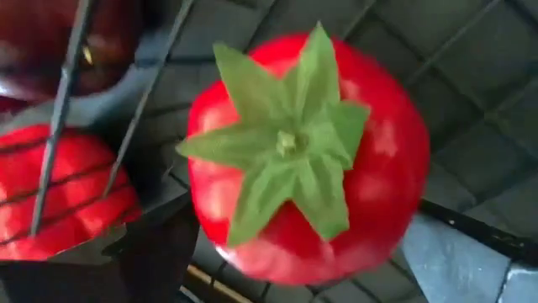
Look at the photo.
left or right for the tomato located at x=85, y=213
Easy: left.
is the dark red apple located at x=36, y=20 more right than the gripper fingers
No.
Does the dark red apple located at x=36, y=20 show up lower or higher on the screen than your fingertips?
In the camera image, the dark red apple located at x=36, y=20 appears higher than the fingertips.
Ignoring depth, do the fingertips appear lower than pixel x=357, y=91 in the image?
Yes.
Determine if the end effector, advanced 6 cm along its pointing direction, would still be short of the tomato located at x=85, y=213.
No.
